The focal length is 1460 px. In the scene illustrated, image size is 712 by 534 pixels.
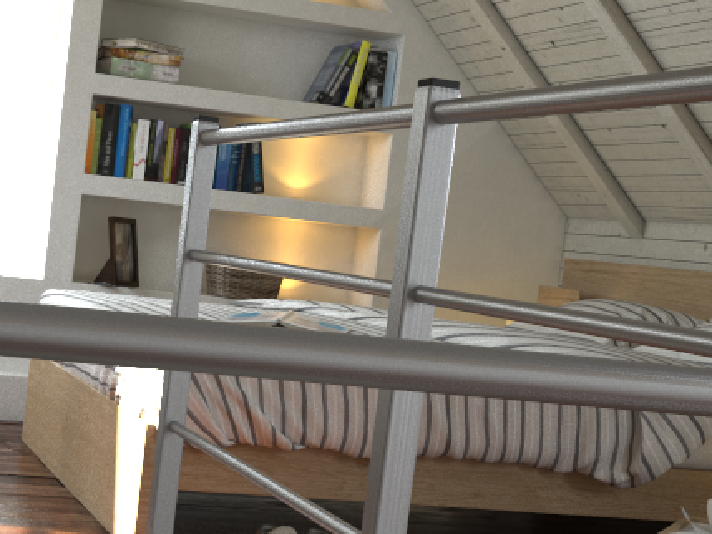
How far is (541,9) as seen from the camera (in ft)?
14.3

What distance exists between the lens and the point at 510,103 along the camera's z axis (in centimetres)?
123

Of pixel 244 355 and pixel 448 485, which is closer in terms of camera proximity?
pixel 244 355

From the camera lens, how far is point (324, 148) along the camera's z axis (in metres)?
5.12

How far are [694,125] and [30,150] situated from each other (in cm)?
206

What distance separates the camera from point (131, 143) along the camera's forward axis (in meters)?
4.70

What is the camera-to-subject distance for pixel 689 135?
4.15 m

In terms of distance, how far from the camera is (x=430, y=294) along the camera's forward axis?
4.40ft

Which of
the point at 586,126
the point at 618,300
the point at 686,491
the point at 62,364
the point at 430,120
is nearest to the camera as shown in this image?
the point at 430,120

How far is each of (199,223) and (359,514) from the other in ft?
5.67

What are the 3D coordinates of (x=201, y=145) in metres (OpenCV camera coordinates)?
(-0.22, -0.17, 2.09)

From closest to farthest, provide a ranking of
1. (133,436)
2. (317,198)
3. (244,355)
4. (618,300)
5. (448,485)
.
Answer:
(244,355), (133,436), (448,485), (618,300), (317,198)

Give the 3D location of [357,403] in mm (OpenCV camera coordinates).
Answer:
(1, 277, 2962)

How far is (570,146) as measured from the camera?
475cm

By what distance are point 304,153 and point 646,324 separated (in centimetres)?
410

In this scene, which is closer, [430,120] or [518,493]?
[430,120]

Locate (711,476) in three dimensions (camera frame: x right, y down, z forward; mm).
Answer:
(781, 469, 3365)

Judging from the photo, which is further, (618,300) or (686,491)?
(618,300)

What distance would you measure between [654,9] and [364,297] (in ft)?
5.12

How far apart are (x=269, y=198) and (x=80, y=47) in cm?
79

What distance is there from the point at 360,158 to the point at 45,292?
146 centimetres

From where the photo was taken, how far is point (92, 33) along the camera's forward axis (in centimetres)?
459

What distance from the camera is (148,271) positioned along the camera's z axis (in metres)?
4.91
